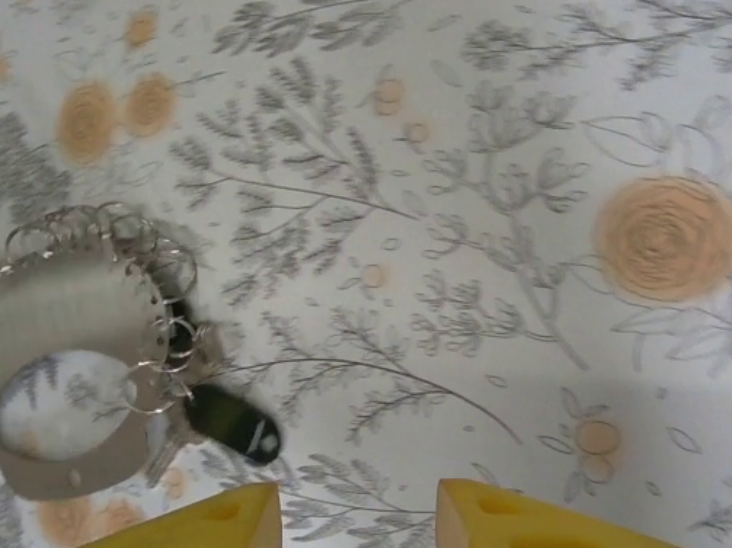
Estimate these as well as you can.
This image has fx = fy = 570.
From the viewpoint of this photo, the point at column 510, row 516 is seven centimetres away.
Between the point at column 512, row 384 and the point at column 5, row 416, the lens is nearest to the point at column 512, row 384.
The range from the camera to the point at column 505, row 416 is nineteen centimetres.
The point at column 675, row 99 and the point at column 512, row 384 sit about ten centimetres from each other.
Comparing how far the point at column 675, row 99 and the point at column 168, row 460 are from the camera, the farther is the point at column 168, row 460.
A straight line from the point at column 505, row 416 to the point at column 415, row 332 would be four centimetres long.
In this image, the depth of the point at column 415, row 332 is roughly twenty-one centimetres.
